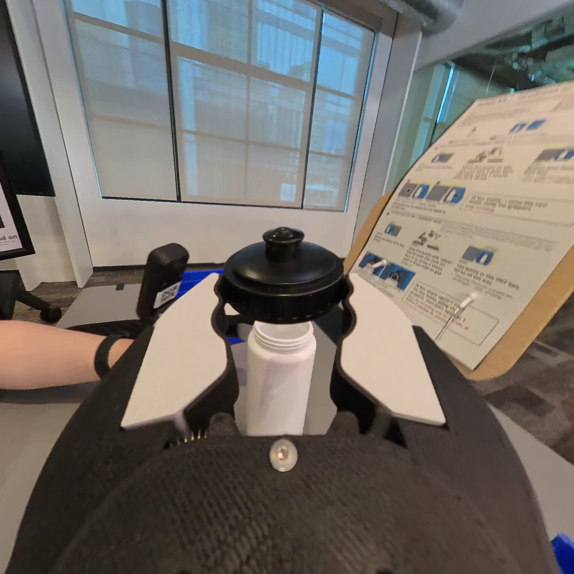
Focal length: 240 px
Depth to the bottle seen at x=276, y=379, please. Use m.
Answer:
0.234 m.
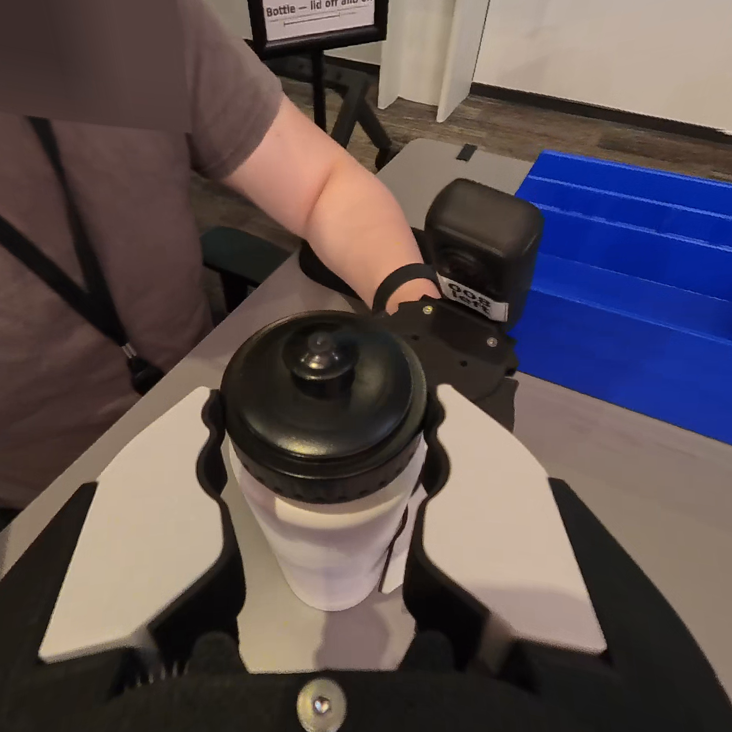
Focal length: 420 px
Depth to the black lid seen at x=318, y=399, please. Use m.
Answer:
0.117 m.
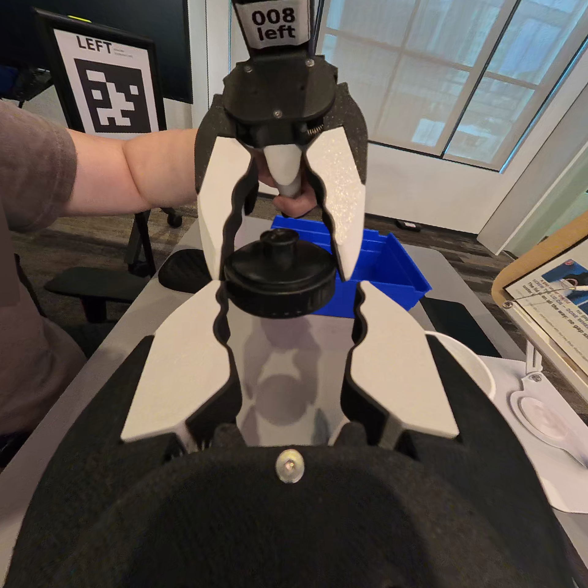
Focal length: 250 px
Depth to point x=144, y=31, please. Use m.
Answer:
0.977 m.
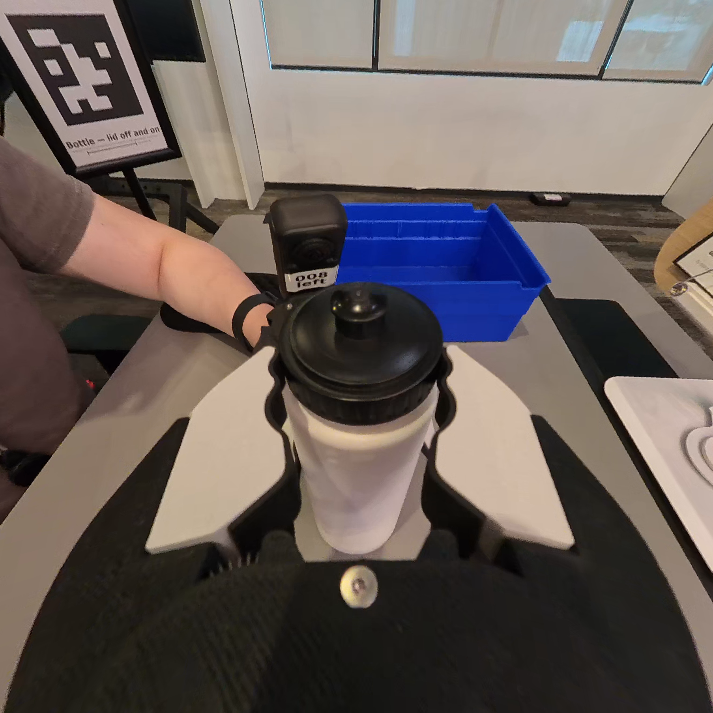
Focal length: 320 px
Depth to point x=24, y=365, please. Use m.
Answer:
0.319 m.
